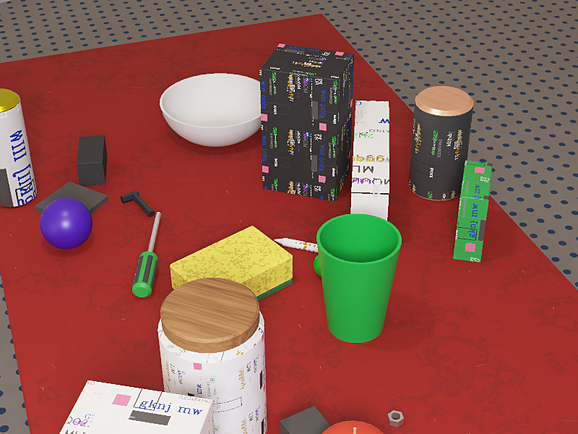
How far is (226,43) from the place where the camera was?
1523 millimetres

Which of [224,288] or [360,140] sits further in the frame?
[360,140]

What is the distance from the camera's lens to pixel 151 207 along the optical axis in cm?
116.6

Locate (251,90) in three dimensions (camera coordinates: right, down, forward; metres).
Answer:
(-0.050, -0.169, 1.321)

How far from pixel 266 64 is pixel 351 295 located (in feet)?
1.034

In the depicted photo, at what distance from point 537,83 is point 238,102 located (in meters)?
1.818

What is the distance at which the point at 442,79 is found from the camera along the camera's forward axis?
297.0 centimetres

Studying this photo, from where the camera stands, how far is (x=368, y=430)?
79.8cm

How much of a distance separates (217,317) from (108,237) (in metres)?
0.370

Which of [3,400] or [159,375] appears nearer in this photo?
[159,375]

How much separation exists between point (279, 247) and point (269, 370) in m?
0.148

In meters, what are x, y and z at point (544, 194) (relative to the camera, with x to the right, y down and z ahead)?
(0.635, -0.055, 2.467)

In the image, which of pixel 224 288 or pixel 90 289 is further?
pixel 90 289

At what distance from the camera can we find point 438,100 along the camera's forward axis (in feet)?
3.672

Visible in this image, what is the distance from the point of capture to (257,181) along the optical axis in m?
1.209

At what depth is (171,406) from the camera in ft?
2.294

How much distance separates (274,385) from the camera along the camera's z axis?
3.041 feet
